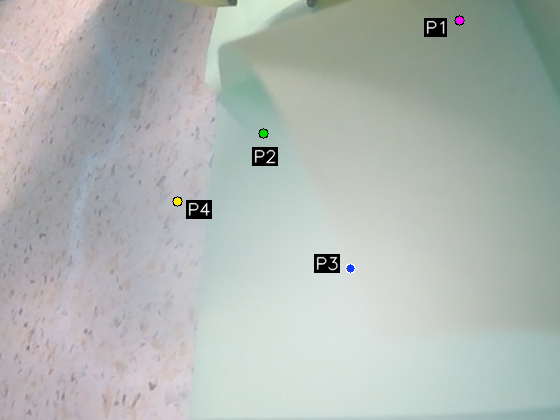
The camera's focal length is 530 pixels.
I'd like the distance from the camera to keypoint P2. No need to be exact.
9 cm.
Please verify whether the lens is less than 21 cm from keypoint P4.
Yes.
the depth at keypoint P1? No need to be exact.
7 cm.
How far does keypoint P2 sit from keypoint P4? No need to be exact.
3 cm.
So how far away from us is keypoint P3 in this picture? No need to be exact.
7 cm.
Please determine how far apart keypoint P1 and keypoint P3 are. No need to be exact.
4 cm.
